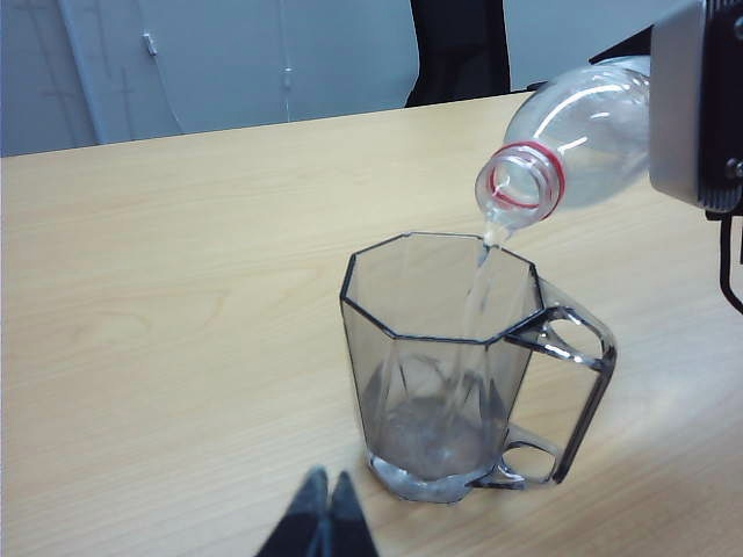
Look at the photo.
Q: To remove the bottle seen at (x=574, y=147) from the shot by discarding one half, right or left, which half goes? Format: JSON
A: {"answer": "right"}
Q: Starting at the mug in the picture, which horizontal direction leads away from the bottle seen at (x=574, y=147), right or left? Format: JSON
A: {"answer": "left"}
